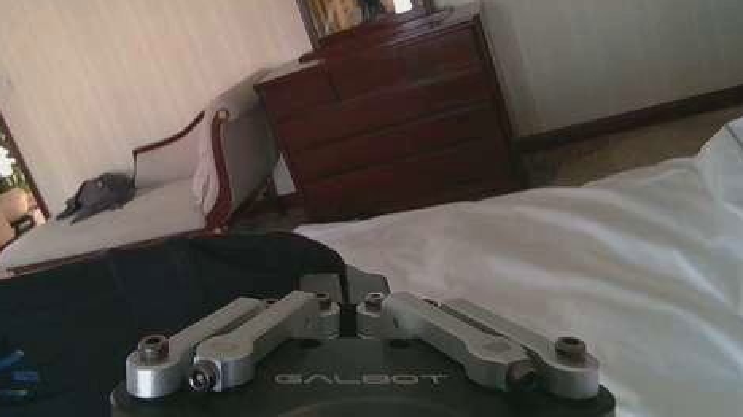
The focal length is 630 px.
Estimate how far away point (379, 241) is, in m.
1.527
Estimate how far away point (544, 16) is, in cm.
315.6
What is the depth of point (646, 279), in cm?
104.8
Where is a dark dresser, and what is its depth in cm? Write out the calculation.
Position in the image: (389, 120)
Endpoints: (280, 146), (501, 94)
Size in the image = √((501 − 280)² + (146 − 94)²) = 227 px
Physical size ≈ 112.8 cm
Depth = focal length × physical size ÷ size in the image = 630 × 112.8 ÷ 227 = 313.1 cm
